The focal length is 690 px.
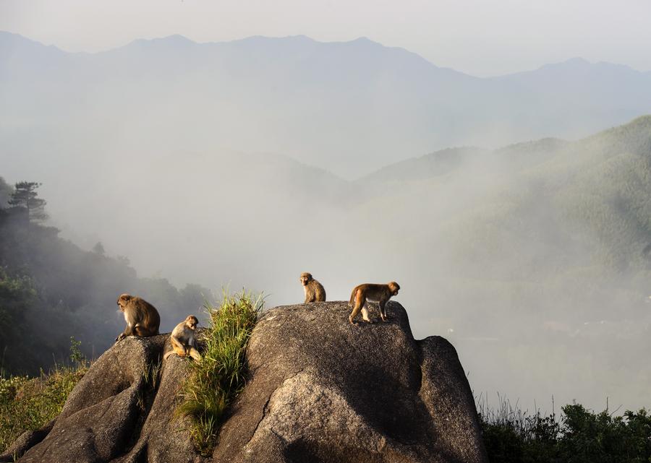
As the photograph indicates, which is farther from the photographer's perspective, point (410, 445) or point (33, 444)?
point (33, 444)

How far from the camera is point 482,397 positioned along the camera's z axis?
750 inches

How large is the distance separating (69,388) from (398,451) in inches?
410

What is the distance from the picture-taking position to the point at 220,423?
11500 mm

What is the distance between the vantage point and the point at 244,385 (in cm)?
1192

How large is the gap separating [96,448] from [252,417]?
291 cm

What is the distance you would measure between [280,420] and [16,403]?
40.3 ft

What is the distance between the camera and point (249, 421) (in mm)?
11102

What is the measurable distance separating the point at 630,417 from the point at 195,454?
11940 mm

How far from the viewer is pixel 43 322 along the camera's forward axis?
74.6m

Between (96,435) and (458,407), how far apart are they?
6273mm

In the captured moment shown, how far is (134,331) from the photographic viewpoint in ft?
44.4

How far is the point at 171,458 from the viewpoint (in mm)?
11211

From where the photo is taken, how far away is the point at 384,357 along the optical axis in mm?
11859

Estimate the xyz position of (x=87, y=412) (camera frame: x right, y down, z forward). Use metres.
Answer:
(-4.37, 3.32, 12.63)

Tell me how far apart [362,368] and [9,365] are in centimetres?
4981

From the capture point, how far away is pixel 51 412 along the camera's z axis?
56.6 ft

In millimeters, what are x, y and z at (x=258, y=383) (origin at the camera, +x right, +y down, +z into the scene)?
(-1130, 2577, 11633)

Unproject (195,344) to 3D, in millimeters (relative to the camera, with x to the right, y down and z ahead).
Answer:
(-2382, 2083, 12641)
